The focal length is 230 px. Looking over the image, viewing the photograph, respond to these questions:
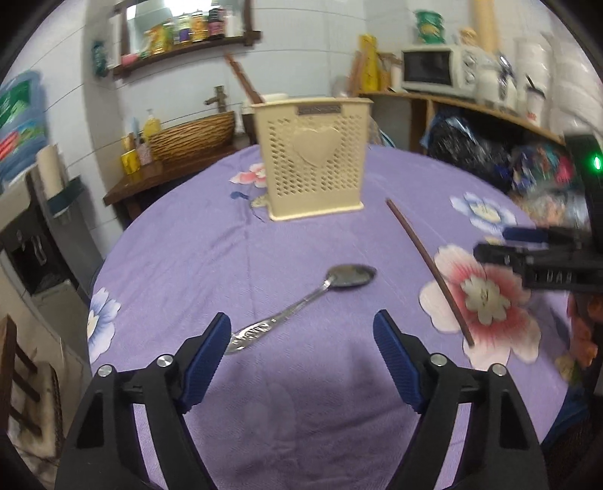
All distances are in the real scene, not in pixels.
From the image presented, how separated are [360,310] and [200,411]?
0.490ft

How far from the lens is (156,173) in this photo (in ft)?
2.196

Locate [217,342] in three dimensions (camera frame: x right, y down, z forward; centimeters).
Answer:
(-3.8, 4.0, 9.4)

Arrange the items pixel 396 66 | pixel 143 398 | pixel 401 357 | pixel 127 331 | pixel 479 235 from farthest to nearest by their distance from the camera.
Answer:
pixel 396 66 → pixel 479 235 → pixel 127 331 → pixel 401 357 → pixel 143 398

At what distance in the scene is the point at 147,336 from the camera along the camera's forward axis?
6.63 inches

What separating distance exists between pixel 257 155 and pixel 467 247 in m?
0.510

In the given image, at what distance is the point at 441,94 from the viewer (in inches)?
26.70

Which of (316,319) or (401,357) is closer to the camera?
(401,357)

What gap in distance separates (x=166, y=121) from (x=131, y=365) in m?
1.204

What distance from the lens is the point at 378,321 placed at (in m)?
0.106

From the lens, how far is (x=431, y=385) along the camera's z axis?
0.061m

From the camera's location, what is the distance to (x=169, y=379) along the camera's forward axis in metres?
0.061

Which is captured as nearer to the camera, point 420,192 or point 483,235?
point 483,235

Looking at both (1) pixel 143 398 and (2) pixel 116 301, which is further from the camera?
(2) pixel 116 301

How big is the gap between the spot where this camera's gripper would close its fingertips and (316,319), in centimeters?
5.7

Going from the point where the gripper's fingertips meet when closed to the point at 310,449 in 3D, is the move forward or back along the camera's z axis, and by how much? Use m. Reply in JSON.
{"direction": "back", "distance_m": 0.029}

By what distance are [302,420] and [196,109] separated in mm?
1283

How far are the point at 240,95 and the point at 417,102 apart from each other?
91.5 cm

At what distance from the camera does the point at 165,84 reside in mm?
773

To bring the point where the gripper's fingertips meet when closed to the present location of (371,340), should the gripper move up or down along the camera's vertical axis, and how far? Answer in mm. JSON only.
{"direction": "down", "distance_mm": 32}

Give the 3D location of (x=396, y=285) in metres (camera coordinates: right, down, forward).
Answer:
(0.089, 0.031, 0.204)

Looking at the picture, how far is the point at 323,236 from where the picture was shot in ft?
0.896

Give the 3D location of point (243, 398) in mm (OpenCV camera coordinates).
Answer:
(-40, 99, 131)

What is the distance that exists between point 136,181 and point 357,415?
2.952 feet

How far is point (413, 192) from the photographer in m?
0.361

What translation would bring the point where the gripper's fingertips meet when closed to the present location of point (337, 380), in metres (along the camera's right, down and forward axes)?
(0.024, 0.052, 0.010)

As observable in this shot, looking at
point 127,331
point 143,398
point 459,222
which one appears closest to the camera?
point 143,398
